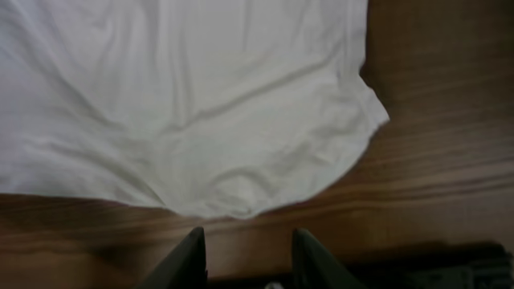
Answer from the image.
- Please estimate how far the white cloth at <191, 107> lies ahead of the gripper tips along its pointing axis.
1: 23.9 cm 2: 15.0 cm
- 1
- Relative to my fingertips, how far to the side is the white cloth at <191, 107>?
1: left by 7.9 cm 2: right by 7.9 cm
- 1
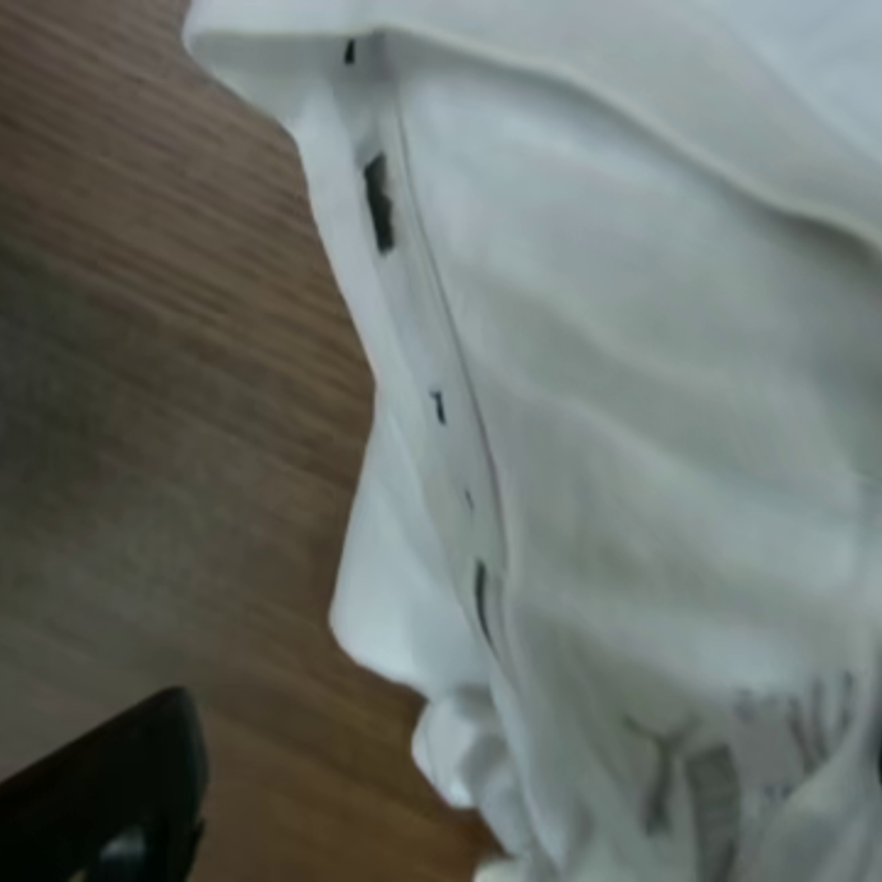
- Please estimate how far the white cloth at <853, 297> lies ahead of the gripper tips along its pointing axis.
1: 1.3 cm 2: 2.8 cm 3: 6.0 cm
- 3
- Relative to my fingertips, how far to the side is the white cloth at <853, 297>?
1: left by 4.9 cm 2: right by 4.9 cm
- 2
